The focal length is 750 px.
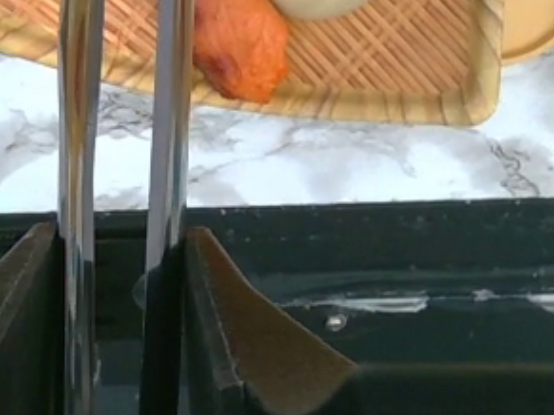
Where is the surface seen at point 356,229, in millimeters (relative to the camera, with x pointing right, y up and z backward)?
(40, -11, -401)

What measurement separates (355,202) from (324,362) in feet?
1.016

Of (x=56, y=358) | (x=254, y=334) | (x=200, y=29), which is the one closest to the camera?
(x=254, y=334)

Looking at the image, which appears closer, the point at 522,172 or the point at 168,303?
the point at 168,303

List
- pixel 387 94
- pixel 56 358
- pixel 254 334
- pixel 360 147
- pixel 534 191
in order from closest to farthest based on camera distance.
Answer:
pixel 254 334 < pixel 56 358 < pixel 387 94 < pixel 360 147 < pixel 534 191

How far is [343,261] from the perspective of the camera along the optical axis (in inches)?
16.23

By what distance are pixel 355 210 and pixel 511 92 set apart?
0.305 feet

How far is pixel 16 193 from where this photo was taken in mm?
363

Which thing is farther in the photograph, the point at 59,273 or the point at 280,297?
the point at 280,297

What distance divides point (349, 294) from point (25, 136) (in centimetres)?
19.4

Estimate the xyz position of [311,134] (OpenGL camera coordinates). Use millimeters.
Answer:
(16, 36, -364)

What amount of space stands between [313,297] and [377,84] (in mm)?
158

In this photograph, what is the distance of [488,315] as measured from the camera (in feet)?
1.451

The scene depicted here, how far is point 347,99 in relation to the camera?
300 mm

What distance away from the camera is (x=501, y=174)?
0.391m

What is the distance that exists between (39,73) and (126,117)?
0.046 metres

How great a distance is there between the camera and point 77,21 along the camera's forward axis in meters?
0.131

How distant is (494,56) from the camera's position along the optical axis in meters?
0.281

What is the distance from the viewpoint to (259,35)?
27.6 centimetres

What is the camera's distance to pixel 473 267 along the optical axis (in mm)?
424

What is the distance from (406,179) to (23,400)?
0.303 meters

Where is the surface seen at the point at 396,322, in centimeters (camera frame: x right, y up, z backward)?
(6.5, -6.3, -43.8)

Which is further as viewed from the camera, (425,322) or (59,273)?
(425,322)
